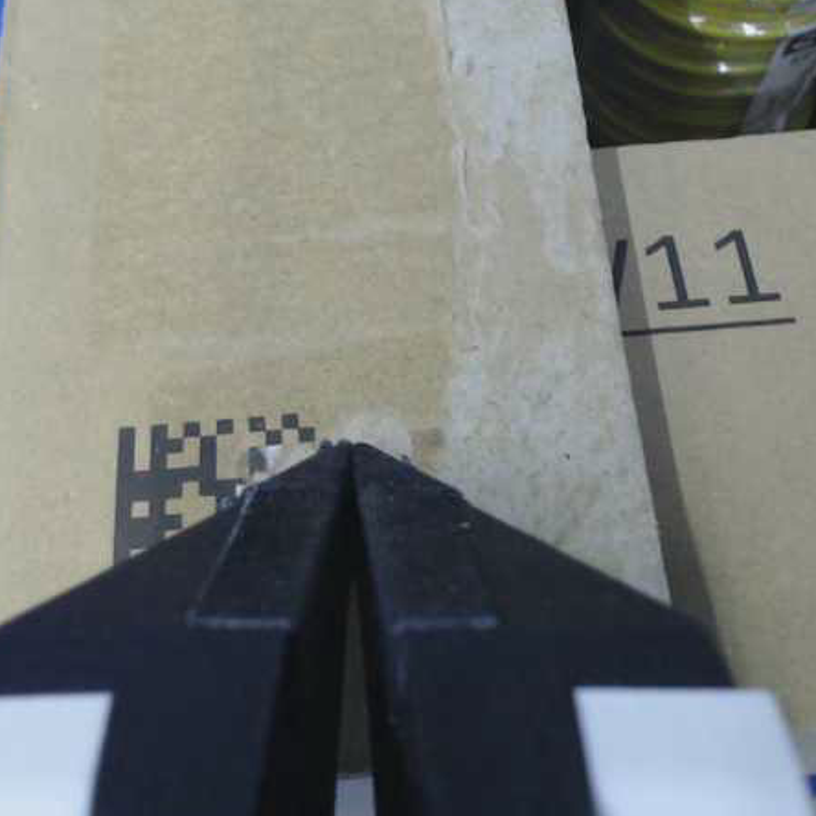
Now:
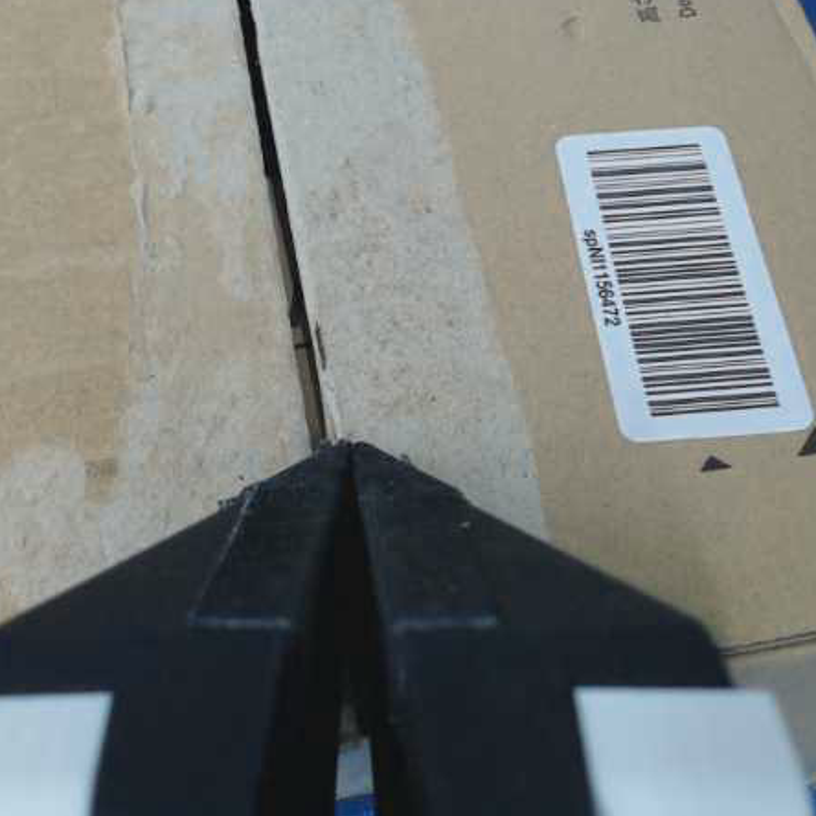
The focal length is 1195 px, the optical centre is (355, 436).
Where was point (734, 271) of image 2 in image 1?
out of view
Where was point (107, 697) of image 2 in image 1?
on the gripper
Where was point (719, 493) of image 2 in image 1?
out of view
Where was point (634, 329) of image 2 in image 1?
out of view
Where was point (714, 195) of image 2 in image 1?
out of view
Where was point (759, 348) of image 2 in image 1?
out of view
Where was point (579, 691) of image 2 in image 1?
on the gripper
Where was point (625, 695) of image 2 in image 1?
on the gripper
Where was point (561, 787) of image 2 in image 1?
on the gripper
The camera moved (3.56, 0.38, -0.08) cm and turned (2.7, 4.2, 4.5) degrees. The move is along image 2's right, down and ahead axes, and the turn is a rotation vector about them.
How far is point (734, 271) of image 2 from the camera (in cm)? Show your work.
In image 1: out of view, so can't triangulate
Depth by eye ~ 18.5 cm
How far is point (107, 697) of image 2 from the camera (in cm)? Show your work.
In image 1: it moves with the camera, so can't triangulate
Depth by eye ~ 8.5 cm
